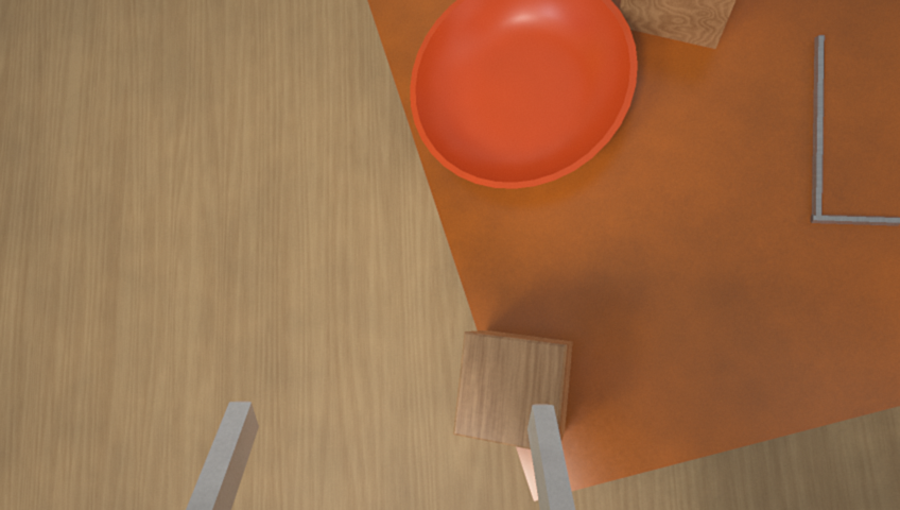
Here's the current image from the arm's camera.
[request] How far should you strafe to line up with the block at (509,385)?
[reply] I'd say 3.9cm right.
[request] How far is the bowl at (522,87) from my fingertips?
[reply] Around 19.0cm, I'd say.
[request] The hex key, the point at (391,299): which is nearer to the fingertips?
[reply] The closer one is the point at (391,299).
[request] Is the point at (830,66) sitting left or right of the fingertips?
[reply] I'm going with right.
[request] From the tips of the fingers, how far forward along the approach axis is the block at (509,385)?
[reply] 5.5cm or so.
[request] How far is it, along the gripper's heading, from the fingertips to the point at (830,66)?
[reply] About 15.0cm.
